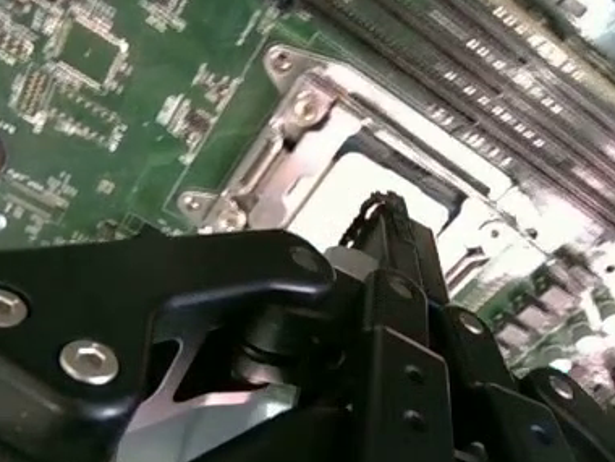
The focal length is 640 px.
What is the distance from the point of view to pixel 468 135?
0.187 metres

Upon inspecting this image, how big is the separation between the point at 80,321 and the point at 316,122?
11.8 centimetres

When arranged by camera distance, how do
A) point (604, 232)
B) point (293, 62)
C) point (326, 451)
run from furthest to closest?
point (604, 232), point (293, 62), point (326, 451)

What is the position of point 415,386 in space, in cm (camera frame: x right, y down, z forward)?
(1.5, 2.2, 9.0)

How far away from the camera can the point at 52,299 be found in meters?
0.082

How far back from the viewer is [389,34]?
0.567 feet

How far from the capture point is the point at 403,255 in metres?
0.140

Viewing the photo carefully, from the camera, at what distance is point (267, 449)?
0.078 m

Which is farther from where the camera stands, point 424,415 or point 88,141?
point 88,141

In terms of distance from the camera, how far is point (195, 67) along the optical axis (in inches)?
7.37

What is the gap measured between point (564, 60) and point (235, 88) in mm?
91

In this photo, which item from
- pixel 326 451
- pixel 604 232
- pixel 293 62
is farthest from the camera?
pixel 604 232

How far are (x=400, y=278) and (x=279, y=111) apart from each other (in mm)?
78

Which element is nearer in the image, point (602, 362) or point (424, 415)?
point (424, 415)

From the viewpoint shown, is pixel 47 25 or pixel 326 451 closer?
pixel 326 451

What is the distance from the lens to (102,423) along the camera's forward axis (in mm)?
71

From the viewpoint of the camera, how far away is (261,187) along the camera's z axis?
198 millimetres

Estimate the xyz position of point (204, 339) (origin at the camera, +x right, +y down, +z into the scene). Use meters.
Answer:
(-0.017, 0.019, 0.109)

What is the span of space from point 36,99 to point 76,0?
0.111 feet

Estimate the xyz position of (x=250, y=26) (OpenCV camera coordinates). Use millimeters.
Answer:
(-15, -55, 179)

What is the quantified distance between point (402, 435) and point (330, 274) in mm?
43

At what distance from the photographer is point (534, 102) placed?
0.179 metres

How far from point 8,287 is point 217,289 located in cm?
2.9
